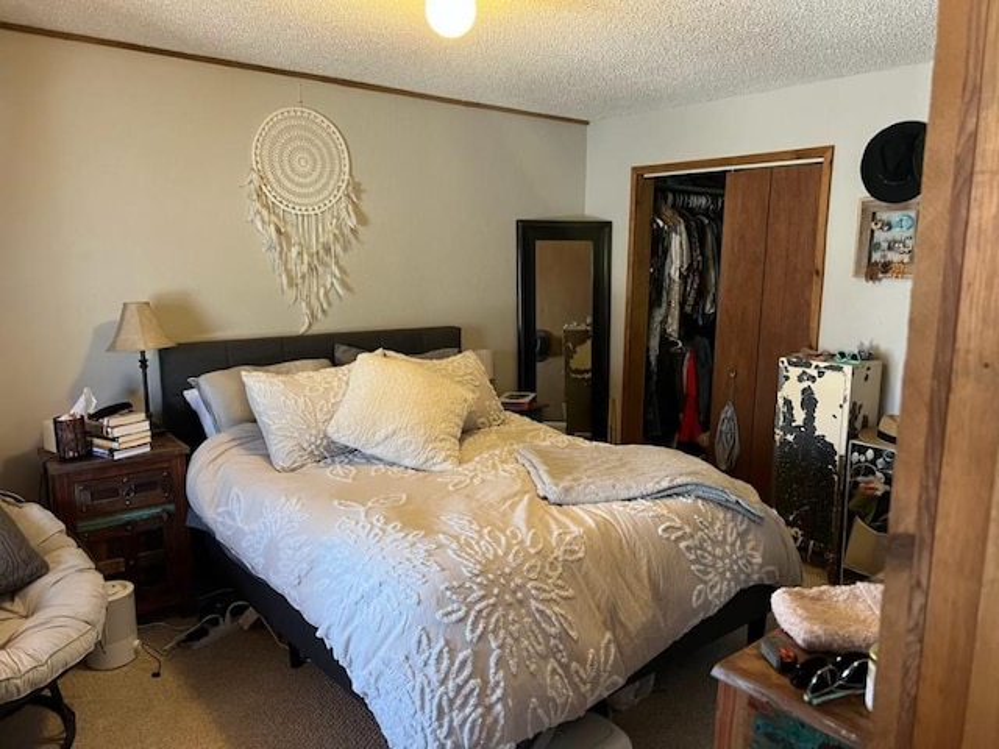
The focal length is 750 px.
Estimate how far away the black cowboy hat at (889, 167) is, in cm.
330.5
